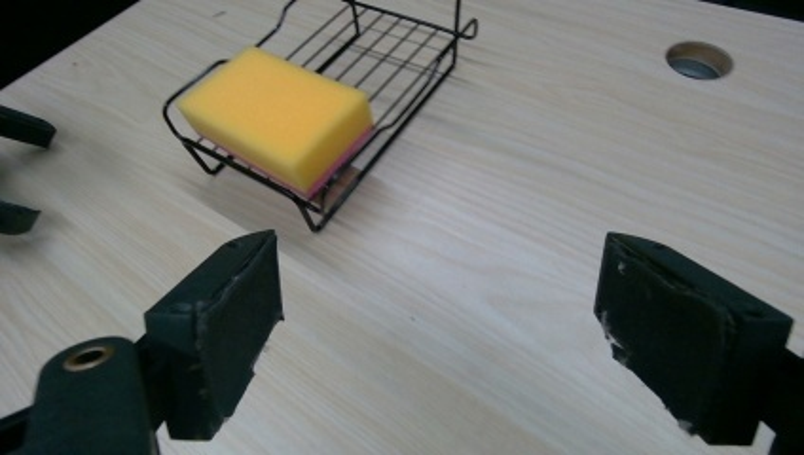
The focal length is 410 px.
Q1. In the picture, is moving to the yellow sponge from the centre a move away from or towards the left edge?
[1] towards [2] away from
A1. [1] towards

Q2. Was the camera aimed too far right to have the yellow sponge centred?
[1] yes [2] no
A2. [1] yes

